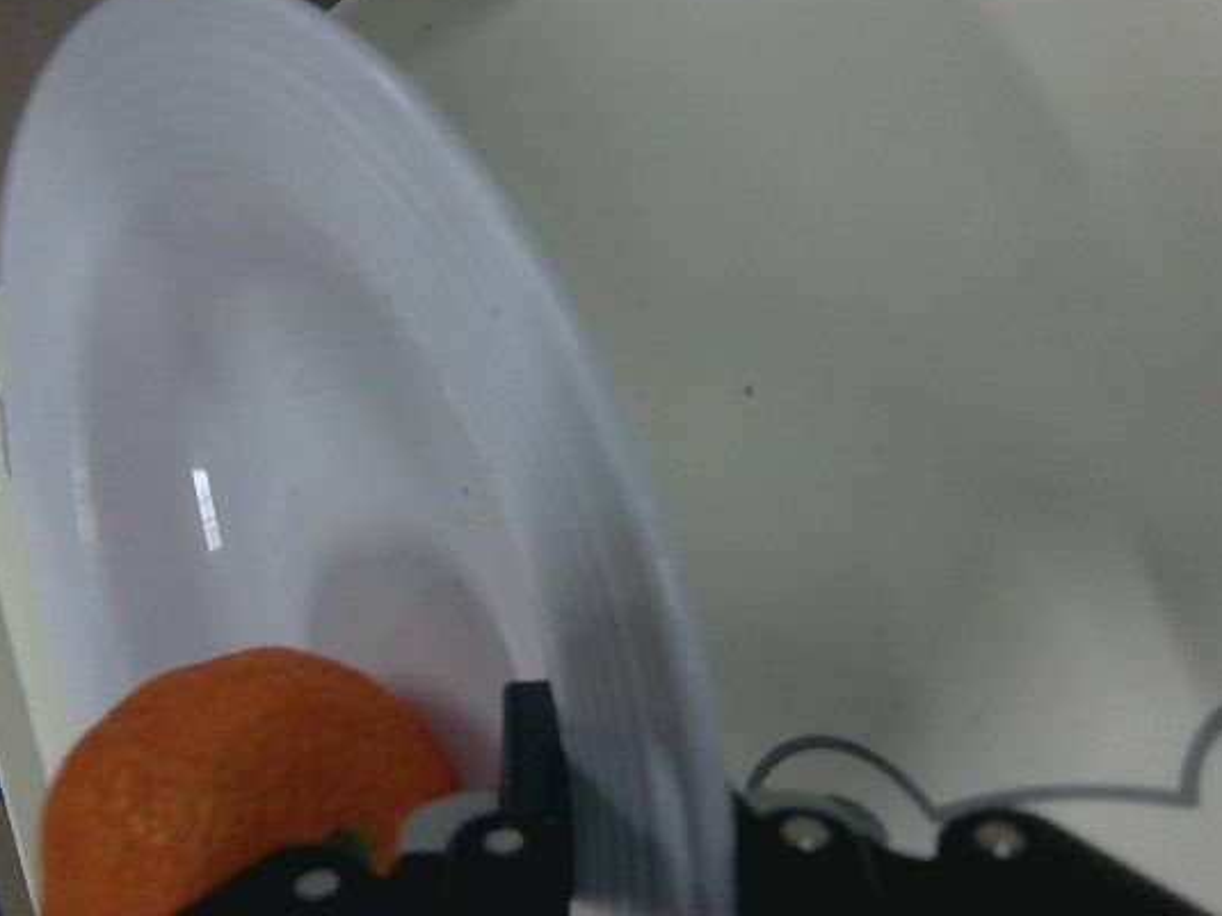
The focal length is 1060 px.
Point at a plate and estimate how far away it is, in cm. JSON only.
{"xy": [314, 419], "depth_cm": 20.5}
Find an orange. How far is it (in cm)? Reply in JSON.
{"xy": [238, 757], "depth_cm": 16.6}
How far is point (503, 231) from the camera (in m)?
0.177
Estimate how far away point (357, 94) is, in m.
0.149
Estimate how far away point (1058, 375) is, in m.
0.148
